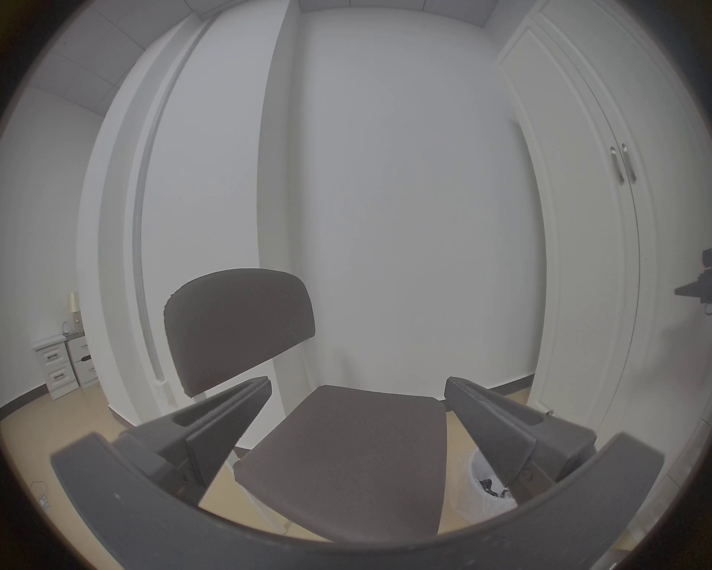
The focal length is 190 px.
Can you measure the point at (250,444) to the point at (498,345)? Use centimetres. Round it.
Answer: It's about 123 centimeters.
Estimate how far from the lens the point at (498,345) is. Use centimetres. Round it.
Answer: It's roughly 82 centimeters from the lens.
Ranking the point at (250,444) and the point at (193,302) by distance from the camera, which comes out farther?
Answer: It would be the point at (250,444).
What distance is the point at (279,336) from the camera at? Use centimetres. Round it.
Answer: The point at (279,336) sits about 43 centimeters away.
What depth does the camera see the point at (292,171) at? Use centimetres. Round it.
Answer: The point at (292,171) sits about 75 centimeters away.
